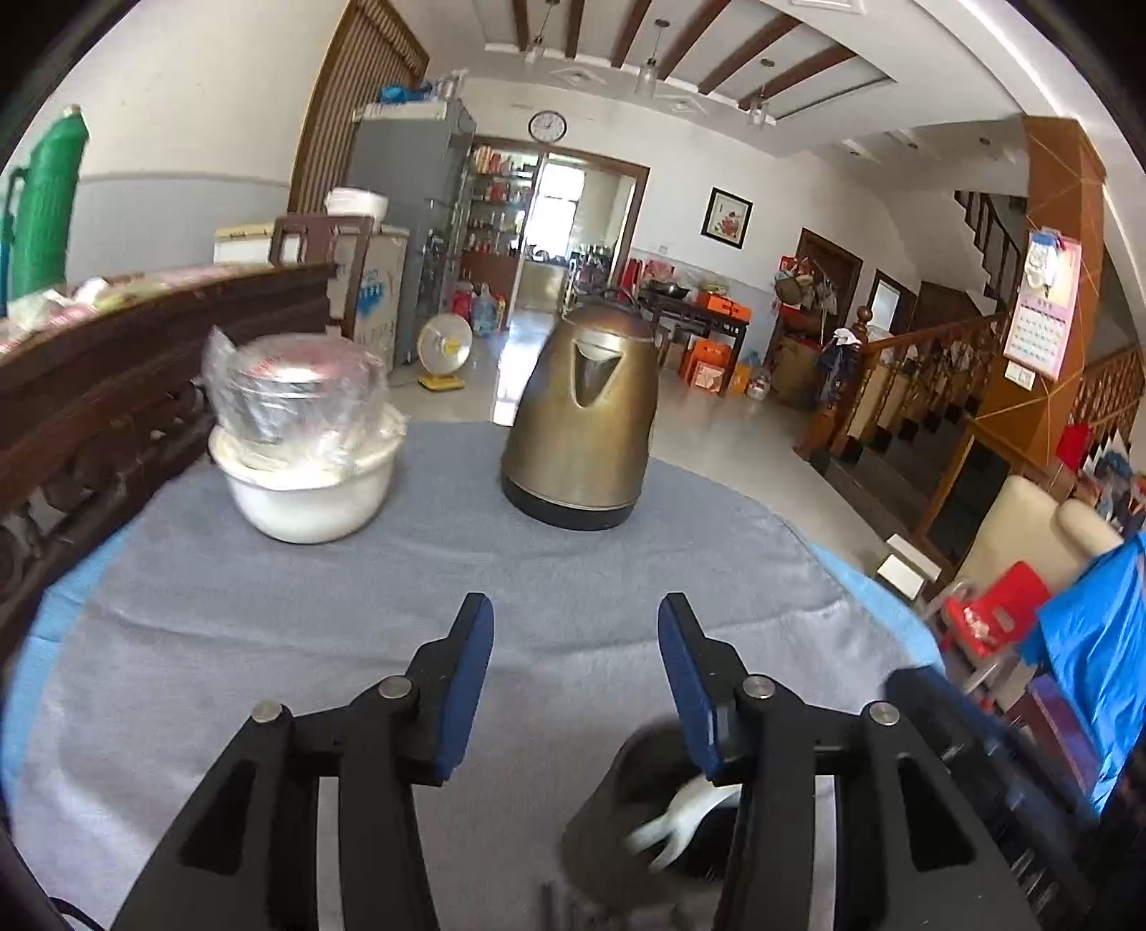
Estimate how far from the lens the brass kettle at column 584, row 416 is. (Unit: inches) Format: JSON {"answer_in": 16.1}
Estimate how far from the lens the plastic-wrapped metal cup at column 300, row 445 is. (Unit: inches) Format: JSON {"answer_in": 11.0}
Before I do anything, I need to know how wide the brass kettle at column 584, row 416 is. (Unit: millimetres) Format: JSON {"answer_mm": 137}
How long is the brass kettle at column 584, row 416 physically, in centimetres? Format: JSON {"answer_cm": 23.1}
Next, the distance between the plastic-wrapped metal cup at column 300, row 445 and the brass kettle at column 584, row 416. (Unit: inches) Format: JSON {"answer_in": 9.9}
